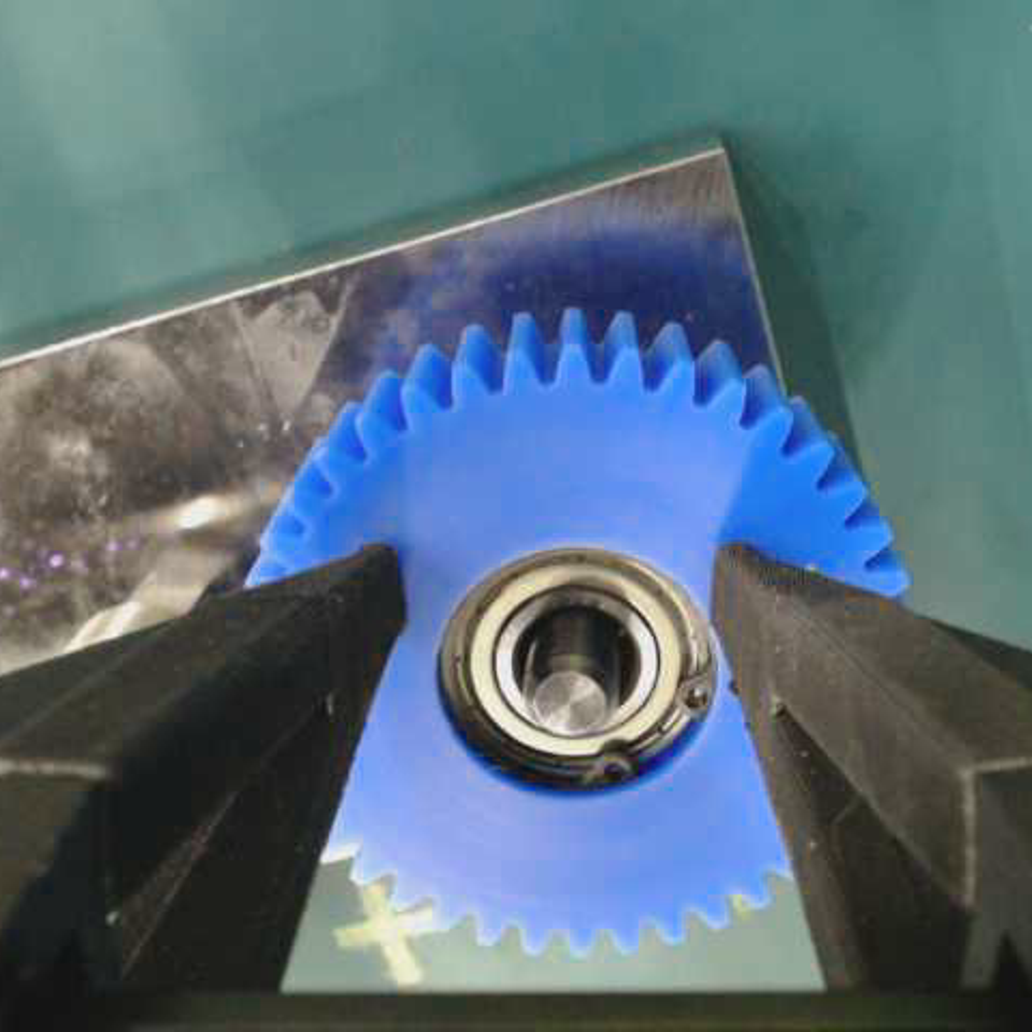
[request] What's the camera depth reading for the silver bearing hub? Tell me briefly.
[reply] Looking through the camera, the silver bearing hub is about 0.164 metres away.
[request] The silver bearing hub width? Tell me briefly.
[reply] A gripper closing on the silver bearing hub needs an opening of about 0.033 metres.
[request] If I drew a straight line from the gear @ (486, 461) to the silver bearing hub @ (577, 656), how long would it be? Tell me briefly.
[reply] The gear @ (486, 461) and the silver bearing hub @ (577, 656) sit about 0.025 metres from each other.
